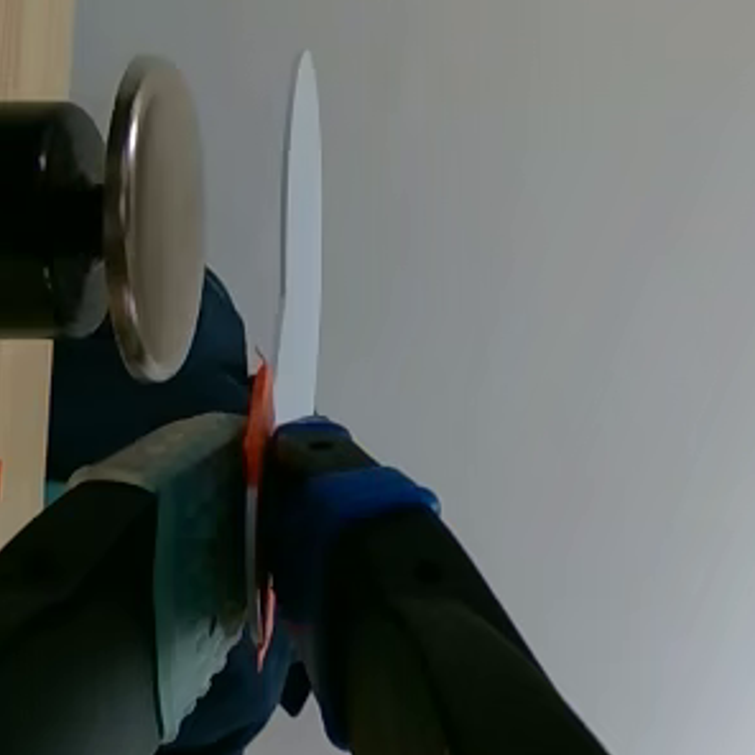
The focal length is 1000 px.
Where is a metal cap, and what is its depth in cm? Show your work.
Location: (154, 215)
Edges: (155, 57), (155, 381)
Span in pixels = 381 - 57 = 324 px
Real span ≈ 4.8 cm
Distance = focal length * real span / span in pixels = 1000 * 4.8 / 324 = 14.8 cm
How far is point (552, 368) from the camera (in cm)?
109.3
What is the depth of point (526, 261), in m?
1.04
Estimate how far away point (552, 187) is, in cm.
100.1
